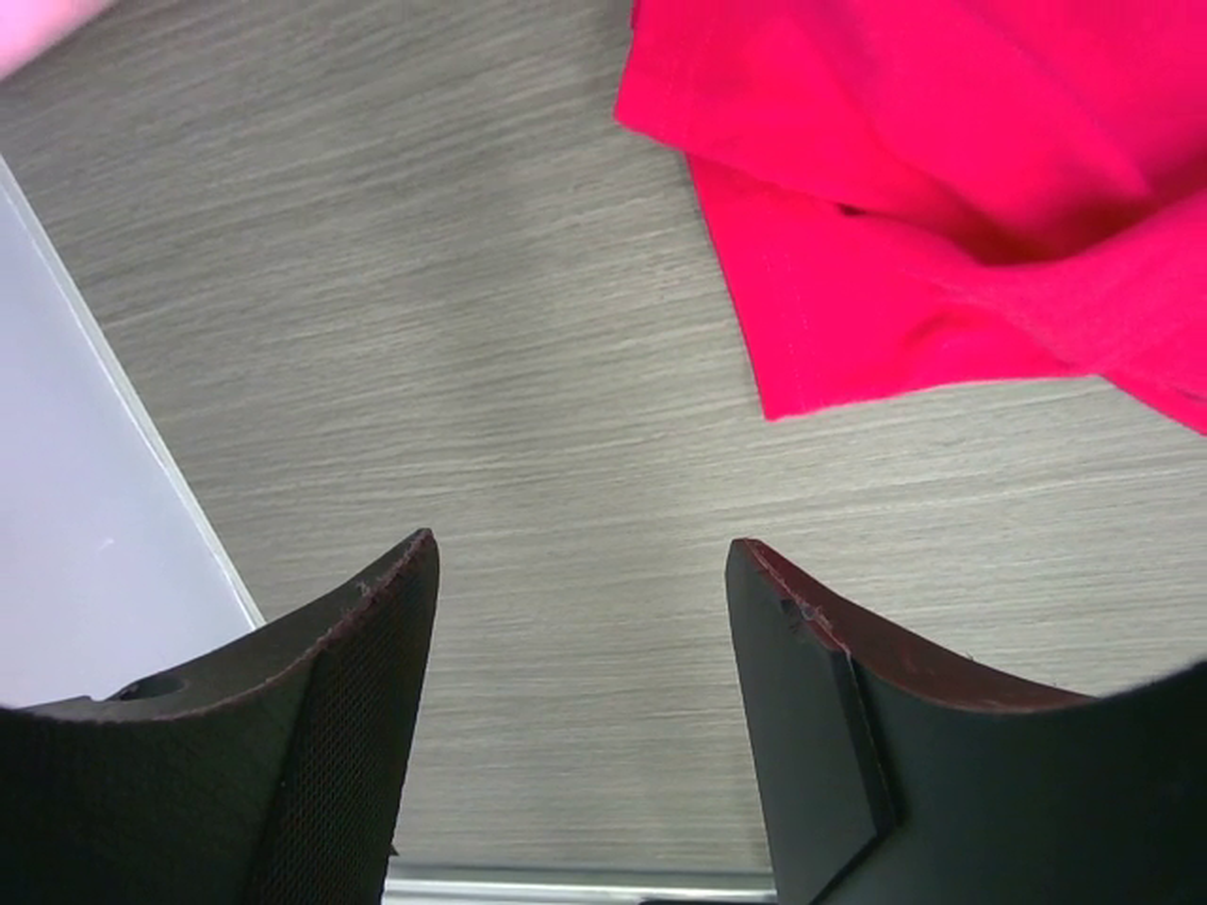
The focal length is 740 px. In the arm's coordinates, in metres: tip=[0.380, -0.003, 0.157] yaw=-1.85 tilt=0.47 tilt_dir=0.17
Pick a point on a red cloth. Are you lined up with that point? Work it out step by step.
Red cloth: at (953, 189)
Where the gripper would land: (675, 341)
Gap right in the picture ≈ 0.083 m
Gap up in the picture ≈ 0.058 m
Picture right, in the arm's axes = (cos(yaw), sin(yaw)) = (cos(-1.85), sin(-1.85)) = (-0.276, -0.961)
Picture up, in the arm's axes = (-sin(yaw), cos(yaw)) = (0.961, -0.276)
Move = gap right × picture right + gap up × picture up = 0.083 × (-0.276, -0.961) + 0.058 × (0.961, -0.276) = (0.033, -0.096) m
New position = tip + move = (0.380, -0.003) + (0.033, -0.096) = (0.413, -0.099) m
Distance to move = √(0.033² + (-0.096)²) = 0.102 m
Lined up (within 0.02 m)? 0.102 ≥ 0.02, so no
